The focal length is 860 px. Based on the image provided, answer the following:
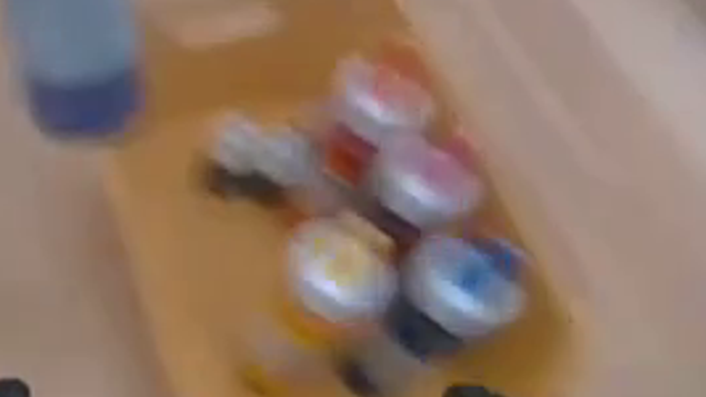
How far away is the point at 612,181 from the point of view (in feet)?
1.55

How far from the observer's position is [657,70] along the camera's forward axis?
523 mm

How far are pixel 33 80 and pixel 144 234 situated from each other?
6.39 inches

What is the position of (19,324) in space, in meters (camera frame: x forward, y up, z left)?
(0.343, -0.052, 0.140)

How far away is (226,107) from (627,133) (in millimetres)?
214

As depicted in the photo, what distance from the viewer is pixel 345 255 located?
11.47 inches

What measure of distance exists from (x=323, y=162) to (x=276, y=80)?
0.248 feet

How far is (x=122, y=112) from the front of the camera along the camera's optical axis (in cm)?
24.5

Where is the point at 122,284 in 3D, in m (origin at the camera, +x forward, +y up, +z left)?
(0.367, -0.037, 0.100)

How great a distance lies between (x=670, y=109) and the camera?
0.51 m

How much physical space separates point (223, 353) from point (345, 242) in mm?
100

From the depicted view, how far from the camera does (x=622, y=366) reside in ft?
1.38

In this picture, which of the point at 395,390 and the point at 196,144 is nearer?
the point at 395,390

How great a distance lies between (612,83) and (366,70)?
0.22 meters

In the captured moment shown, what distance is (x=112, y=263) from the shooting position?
0.37 meters

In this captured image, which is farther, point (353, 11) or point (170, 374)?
point (353, 11)

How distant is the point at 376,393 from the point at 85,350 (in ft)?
0.40

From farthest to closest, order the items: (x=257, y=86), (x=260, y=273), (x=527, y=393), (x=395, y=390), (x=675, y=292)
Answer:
(x=675, y=292)
(x=257, y=86)
(x=260, y=273)
(x=395, y=390)
(x=527, y=393)

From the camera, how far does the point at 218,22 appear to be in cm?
37.3

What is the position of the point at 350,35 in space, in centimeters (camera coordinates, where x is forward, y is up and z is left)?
(40.1, 7.1, 0.3)

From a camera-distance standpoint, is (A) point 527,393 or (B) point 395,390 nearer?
(A) point 527,393

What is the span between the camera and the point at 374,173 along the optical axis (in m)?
0.33

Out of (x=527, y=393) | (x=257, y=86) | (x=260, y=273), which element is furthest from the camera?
(x=257, y=86)
